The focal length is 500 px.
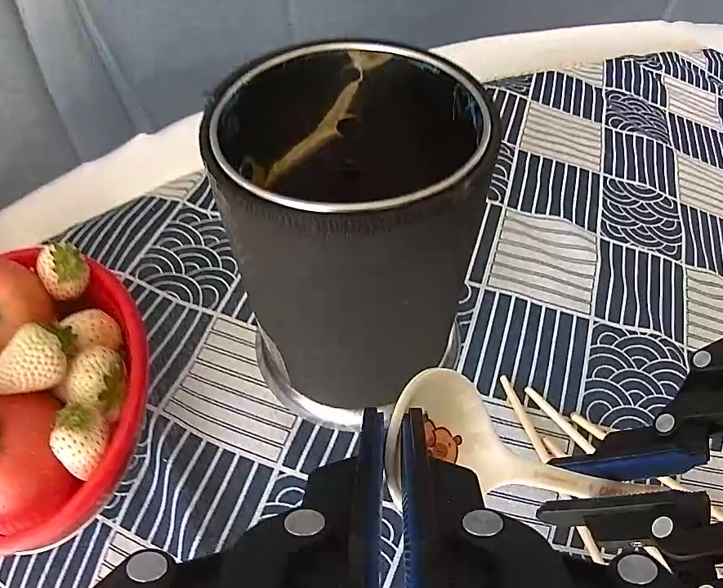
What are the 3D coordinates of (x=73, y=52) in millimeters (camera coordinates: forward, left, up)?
(303, 219, 181)

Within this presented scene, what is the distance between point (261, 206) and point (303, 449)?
0.519 feet

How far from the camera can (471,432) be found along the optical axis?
145mm

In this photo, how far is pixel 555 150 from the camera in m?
0.389

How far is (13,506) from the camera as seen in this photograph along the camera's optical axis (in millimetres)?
166

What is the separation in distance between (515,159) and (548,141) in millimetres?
50

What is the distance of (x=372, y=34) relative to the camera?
41.8cm

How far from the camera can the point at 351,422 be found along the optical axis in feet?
0.868

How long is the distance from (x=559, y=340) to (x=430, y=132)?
0.160 metres

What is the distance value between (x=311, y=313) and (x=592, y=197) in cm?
27.7

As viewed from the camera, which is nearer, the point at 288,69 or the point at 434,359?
the point at 288,69

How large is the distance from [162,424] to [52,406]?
71mm

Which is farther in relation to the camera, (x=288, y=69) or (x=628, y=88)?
(x=628, y=88)

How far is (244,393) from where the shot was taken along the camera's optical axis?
27.7 cm

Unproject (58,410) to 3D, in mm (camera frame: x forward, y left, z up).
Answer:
(198, 141, -53)

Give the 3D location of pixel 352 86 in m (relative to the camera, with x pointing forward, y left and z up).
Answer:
(0.207, 0.005, 0.091)

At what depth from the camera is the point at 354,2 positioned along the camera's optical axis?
380mm

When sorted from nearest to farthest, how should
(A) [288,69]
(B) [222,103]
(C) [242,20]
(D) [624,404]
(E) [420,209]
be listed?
(E) [420,209] → (B) [222,103] → (A) [288,69] → (D) [624,404] → (C) [242,20]

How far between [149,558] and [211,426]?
20.7 cm

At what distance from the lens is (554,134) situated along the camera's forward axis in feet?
1.310

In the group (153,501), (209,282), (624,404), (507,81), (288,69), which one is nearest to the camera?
(288,69)

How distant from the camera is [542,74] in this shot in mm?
451

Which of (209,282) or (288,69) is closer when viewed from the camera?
(288,69)
